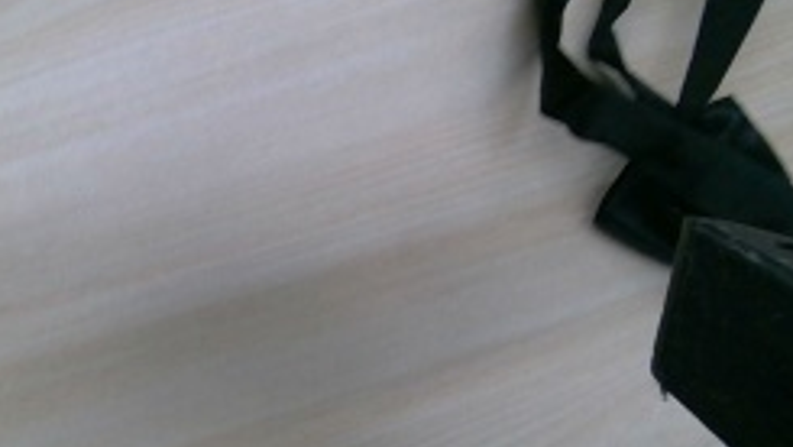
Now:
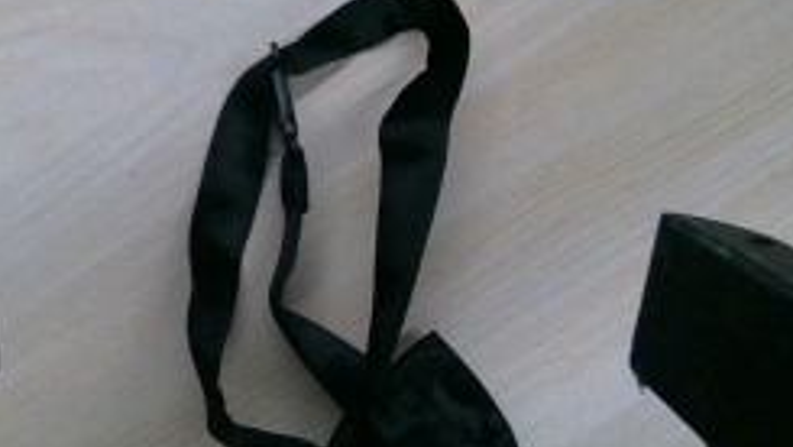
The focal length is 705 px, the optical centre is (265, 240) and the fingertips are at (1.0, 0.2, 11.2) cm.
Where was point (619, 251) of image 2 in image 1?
out of view
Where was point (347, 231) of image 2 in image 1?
[659, 10]
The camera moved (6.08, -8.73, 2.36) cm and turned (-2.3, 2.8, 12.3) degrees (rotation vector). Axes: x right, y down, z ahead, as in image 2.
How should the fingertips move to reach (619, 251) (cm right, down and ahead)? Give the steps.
Same point in image 1: out of view, so can't triangulate
Depth by eye ≈ 16.7 cm
Right of the camera = (x - centre x) × depth / focal length = (619 - 265) × 16.7 / 705 = 8.4 cm
Down from the camera = (y - centre y) × depth / focal length = (251 - 240) × 16.7 / 705 = 0.3 cm
Offset = (right, down, depth) - fingertips = (8.4, 0.3, 16.7) - (1.0, 0.2, 11.2) = (7.4, 0.1, 5.5) cm
Would closing now pinch that exact spot? no
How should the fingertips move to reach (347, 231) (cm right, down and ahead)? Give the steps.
Same point in image 1: (659, 10)
Lens distortion: small
Corrected for the turn = (659, 10) rotated by (2.3, -2.8, -12.3) degrees = (561, -91)
Disparity in y = -91 - 231 = -322 px
Pixels from centre = -91 - 240 = -331 px
Depth = (focal length × move down - pixels from centre × move ahead) / disparity = (705 × (-8.73) - (-331) × 2.36) / (-322) = (-6154.65 - (-781.16)) / (-322) = -5373.49 / (-322) = 16.7 cm
Right of the camera = (x - centre x) × depth / focal length = (347 - 265) × 16.7 / 705 = 1.9 cm
Down from the camera = (y - centre y) × depth / focal length = (231 - 240) × 16.7 / 705 = -0.2 cm
Offset = (right, down, depth) - fingertips = (1.9, -0.2, 16.7) - (1.0, 0.2, 11.2) = (0.9, -0.4, 5.5) cm
Would closing now pinch that exact spot? no
